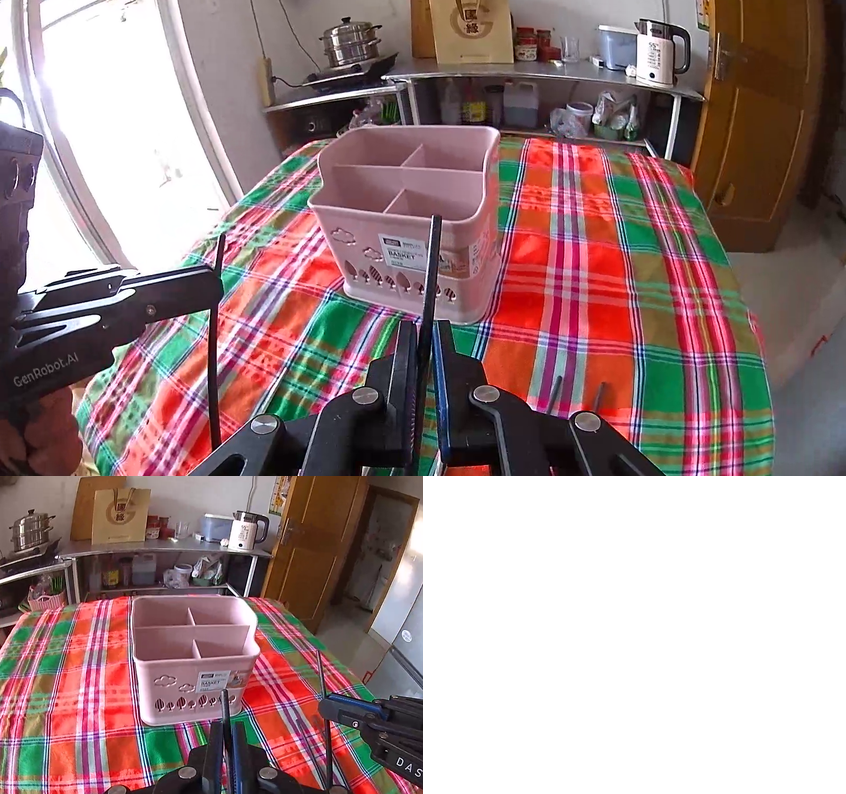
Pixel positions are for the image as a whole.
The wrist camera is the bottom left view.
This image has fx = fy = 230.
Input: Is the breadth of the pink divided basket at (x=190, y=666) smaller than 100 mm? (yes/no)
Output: No
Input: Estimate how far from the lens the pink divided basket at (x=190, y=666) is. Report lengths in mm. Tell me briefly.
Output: Looks like 241 mm.
